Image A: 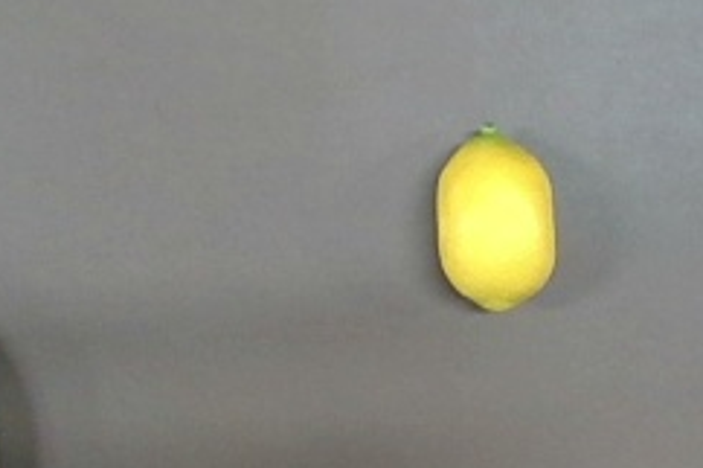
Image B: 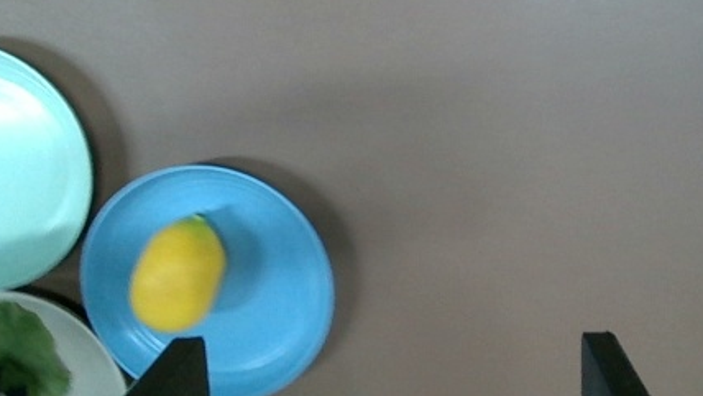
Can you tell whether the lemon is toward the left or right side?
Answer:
left
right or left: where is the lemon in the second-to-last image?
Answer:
right
